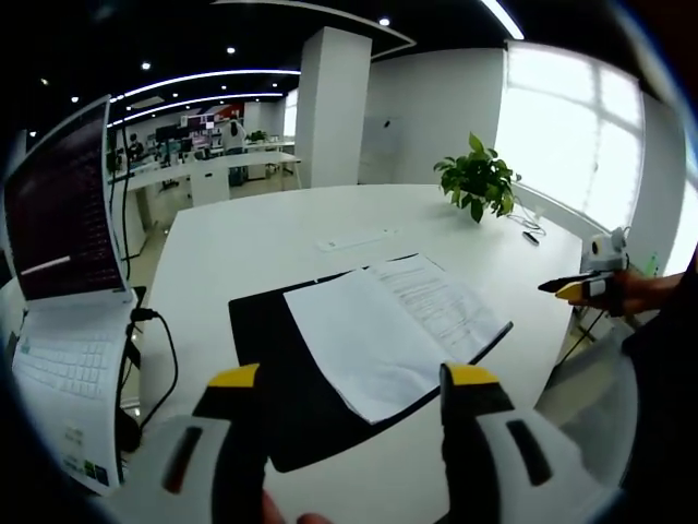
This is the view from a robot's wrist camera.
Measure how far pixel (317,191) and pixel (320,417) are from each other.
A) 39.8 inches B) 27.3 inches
A) 39.8 inches
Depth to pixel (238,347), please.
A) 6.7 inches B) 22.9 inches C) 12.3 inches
C) 12.3 inches
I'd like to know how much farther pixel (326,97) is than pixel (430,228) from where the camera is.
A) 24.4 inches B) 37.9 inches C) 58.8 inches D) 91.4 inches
C) 58.8 inches
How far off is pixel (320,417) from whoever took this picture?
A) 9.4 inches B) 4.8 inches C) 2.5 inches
A) 9.4 inches
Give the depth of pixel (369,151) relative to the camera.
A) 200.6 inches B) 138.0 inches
B) 138.0 inches
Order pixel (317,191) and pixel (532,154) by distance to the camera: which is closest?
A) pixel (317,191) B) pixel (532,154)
A) pixel (317,191)
